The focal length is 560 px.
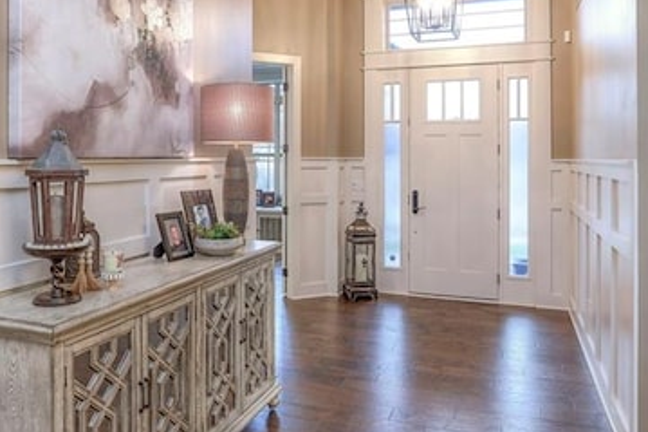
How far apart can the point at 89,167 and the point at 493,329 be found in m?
3.49

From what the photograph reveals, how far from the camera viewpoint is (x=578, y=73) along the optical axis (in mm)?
4385

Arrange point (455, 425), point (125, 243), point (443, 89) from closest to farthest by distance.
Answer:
point (125, 243)
point (455, 425)
point (443, 89)

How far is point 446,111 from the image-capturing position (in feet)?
18.0

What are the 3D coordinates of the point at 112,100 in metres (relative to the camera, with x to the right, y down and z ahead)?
(-0.88, -0.48, 2.25)

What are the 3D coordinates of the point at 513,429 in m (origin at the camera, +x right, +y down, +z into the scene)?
(0.93, 1.04, 2.97)

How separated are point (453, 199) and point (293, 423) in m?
3.17

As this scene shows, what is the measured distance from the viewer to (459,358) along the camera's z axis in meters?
3.95

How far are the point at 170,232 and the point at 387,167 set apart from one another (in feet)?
11.3

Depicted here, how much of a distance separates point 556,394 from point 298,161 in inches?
116

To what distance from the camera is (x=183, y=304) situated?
2.20 meters

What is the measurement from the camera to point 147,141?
252 cm

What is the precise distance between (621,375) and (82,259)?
2.52 meters

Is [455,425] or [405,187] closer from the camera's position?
[455,425]

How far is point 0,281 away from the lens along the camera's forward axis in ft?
5.99

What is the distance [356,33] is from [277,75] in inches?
84.2

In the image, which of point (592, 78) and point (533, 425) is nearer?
point (533, 425)

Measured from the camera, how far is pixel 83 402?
169 cm

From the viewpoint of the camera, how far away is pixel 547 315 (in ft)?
16.7

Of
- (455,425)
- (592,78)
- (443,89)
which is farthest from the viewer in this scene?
(443,89)

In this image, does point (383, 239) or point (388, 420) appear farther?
point (383, 239)

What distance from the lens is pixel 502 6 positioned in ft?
17.4

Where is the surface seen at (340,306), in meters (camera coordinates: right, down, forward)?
(0.13, 0.80, 5.24)
